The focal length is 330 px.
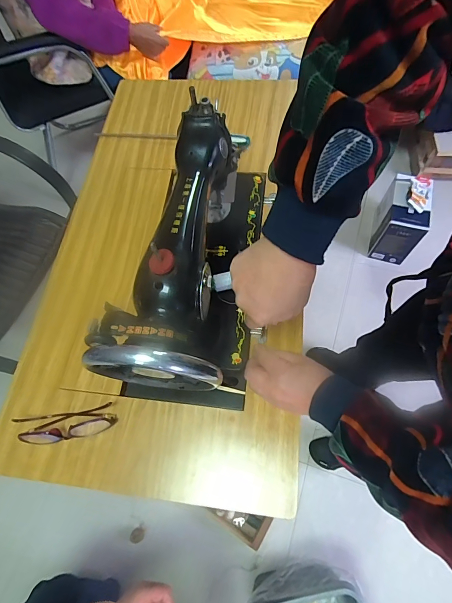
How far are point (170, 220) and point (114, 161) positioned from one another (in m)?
0.37

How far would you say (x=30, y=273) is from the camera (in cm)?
100.4

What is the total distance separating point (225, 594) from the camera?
40.50 inches

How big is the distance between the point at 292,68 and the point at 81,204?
1.01m

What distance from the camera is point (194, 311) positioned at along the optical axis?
362 mm

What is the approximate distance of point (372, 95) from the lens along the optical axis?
228mm

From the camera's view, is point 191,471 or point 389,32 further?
point 191,471

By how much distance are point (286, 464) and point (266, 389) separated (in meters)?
0.10

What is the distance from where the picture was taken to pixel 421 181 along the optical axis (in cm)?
115.4

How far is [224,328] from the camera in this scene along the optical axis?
49.8cm

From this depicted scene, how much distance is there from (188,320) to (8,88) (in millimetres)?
1274

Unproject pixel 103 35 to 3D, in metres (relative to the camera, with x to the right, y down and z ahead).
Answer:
(-0.376, -0.818, 1.008)

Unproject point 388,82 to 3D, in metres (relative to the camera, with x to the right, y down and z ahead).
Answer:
(0.109, -0.147, 0.221)

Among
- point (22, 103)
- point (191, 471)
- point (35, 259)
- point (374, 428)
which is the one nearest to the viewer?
point (374, 428)

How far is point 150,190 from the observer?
61.9 centimetres

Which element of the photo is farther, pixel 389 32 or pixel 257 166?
pixel 257 166

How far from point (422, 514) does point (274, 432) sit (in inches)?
7.44

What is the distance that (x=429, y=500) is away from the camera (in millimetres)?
288

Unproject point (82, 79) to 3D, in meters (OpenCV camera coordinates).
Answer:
(-0.498, -0.770, 1.137)

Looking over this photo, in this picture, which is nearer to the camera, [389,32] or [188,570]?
[389,32]

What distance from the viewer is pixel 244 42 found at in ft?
3.91

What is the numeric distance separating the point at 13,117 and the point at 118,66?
451 mm

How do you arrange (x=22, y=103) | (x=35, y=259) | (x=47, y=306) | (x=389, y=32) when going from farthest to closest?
(x=22, y=103)
(x=35, y=259)
(x=47, y=306)
(x=389, y=32)
